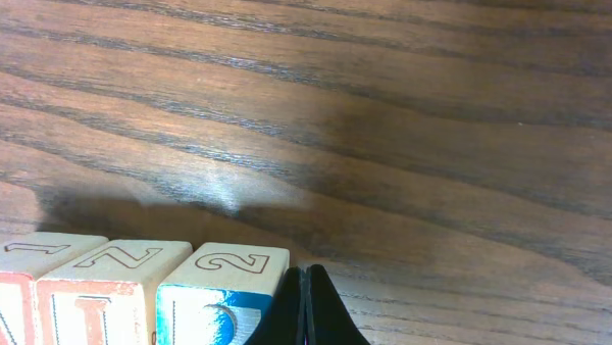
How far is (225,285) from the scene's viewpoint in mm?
79

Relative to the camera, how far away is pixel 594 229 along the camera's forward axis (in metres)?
0.099

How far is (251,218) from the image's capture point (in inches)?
4.24

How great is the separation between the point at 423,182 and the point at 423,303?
1.56 inches

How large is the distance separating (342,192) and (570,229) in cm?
6.9

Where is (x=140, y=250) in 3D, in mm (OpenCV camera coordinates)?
(-50, 23, 98)

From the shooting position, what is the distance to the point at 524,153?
98mm

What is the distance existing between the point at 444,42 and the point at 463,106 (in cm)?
1.9

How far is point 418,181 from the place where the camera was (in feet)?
0.333

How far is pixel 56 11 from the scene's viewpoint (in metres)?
0.103

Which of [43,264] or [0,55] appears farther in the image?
[0,55]

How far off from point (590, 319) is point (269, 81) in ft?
0.404

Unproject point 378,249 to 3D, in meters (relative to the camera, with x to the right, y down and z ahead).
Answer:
(0.023, 0.024, 0.106)

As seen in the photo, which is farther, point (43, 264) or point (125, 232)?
point (125, 232)

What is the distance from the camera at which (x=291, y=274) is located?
88 mm

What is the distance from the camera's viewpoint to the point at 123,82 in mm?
105

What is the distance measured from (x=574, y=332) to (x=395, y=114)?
88mm

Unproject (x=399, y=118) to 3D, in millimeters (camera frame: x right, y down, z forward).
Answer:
(28, -16, 100)

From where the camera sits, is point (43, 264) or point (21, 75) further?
point (21, 75)

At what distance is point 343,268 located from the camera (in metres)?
0.107

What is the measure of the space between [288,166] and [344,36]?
0.140 feet
